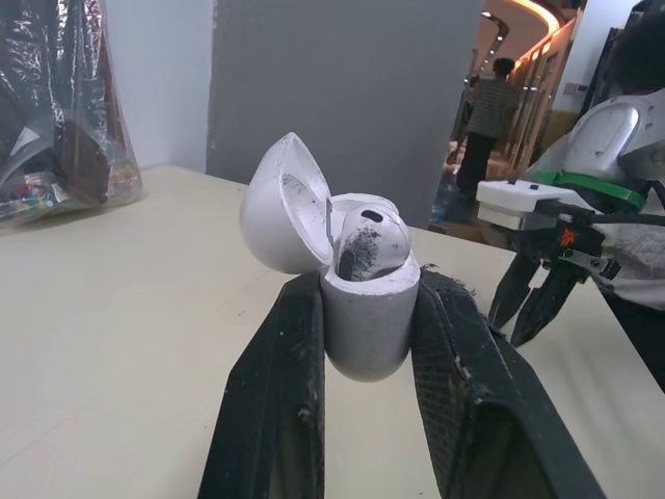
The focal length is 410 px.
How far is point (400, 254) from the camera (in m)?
0.081
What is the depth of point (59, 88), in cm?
46.1
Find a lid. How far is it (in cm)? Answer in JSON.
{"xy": [285, 210], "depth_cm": 7.8}
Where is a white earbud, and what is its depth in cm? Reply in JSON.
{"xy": [375, 239], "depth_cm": 8.0}
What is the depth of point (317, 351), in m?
0.065
